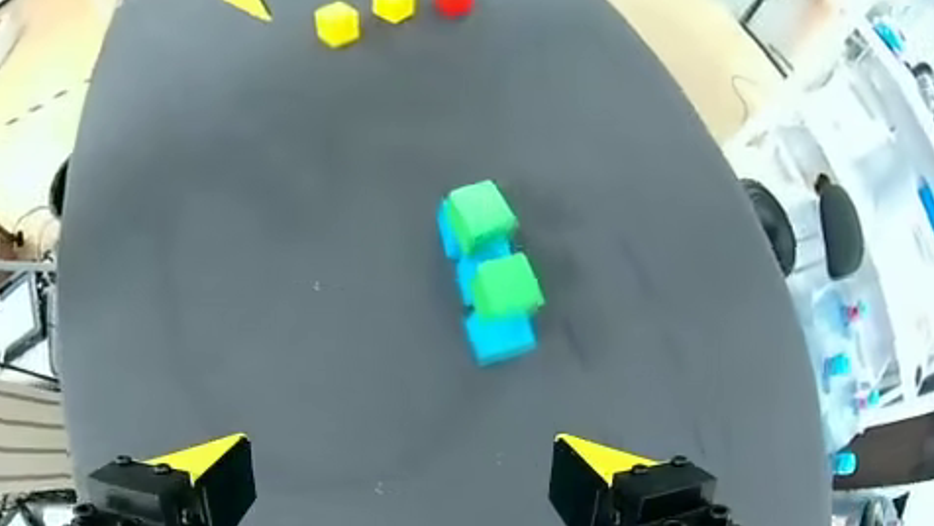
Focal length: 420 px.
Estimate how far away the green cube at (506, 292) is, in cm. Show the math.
True span ~ 3.2 cm
Edge pixels: (500, 257), (511, 314)
Apparent span = sqrt((511 - 500)**2 + (314 - 257)**2) = 58 px
Distance = focal length * true span / apparent span = 420 * 3.2 / 58 = 23.2 cm
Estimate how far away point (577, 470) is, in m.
0.090
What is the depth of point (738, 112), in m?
1.477
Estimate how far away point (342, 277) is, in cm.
27.4
